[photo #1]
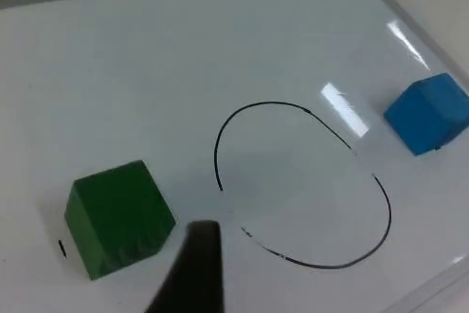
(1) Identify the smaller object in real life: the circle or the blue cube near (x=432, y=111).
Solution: blue cube
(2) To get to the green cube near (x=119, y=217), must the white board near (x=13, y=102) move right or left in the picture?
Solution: right
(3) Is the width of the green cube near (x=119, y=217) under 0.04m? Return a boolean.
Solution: false
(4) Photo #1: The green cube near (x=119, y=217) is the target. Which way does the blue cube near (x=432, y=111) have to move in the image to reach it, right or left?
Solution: left
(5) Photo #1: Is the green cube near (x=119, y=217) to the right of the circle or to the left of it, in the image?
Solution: left
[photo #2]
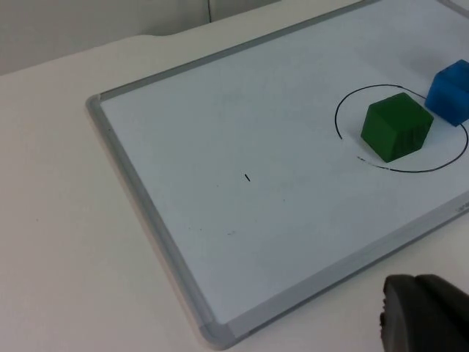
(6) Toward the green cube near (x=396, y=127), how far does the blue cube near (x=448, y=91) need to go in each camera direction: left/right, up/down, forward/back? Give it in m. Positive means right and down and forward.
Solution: [-0.071, +0.045, -0.034]
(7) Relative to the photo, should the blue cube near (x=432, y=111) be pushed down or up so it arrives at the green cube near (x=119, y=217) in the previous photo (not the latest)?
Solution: down
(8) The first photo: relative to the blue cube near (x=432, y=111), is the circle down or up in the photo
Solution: down
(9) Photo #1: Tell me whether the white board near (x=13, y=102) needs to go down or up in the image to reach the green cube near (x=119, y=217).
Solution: down
